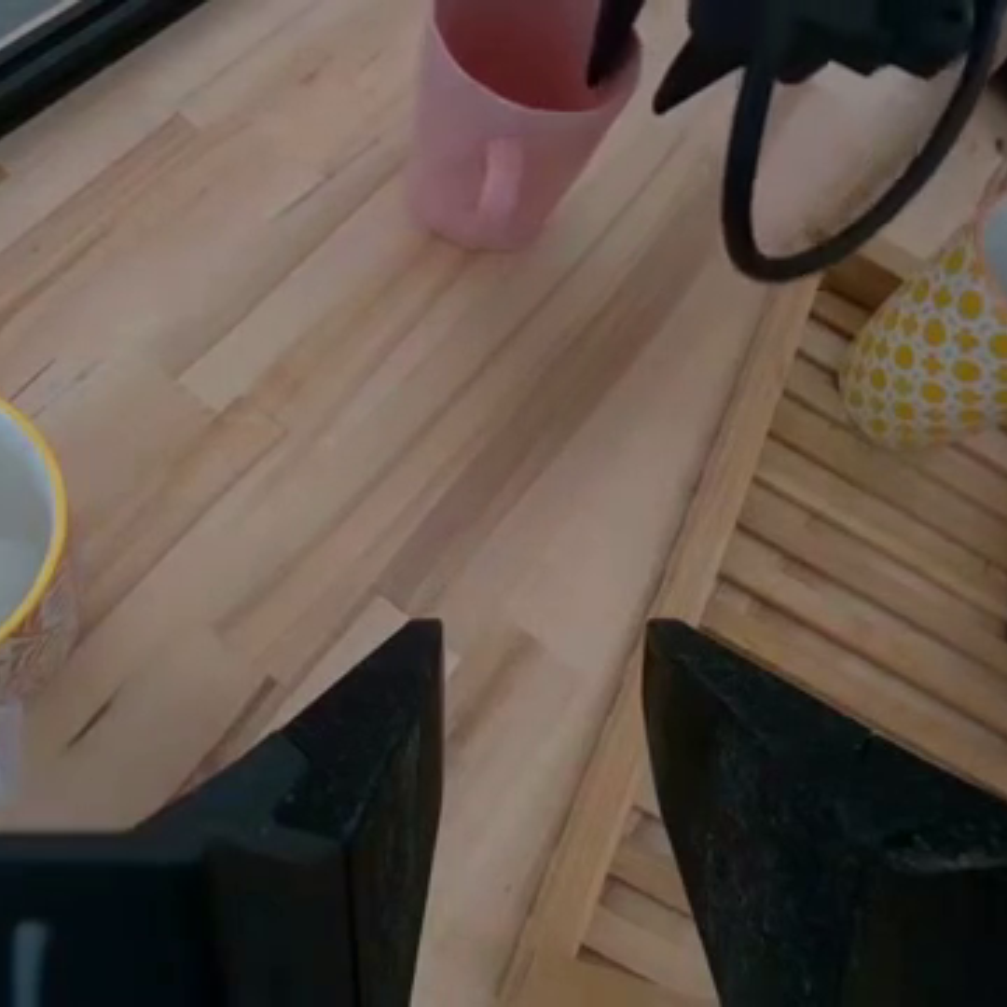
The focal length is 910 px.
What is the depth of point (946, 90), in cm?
57.0
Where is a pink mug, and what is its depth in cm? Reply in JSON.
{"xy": [510, 110], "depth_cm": 34.3}
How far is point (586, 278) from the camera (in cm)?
44.6
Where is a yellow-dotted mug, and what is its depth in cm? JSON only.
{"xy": [946, 387], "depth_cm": 39.0}
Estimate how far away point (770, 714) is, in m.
0.08
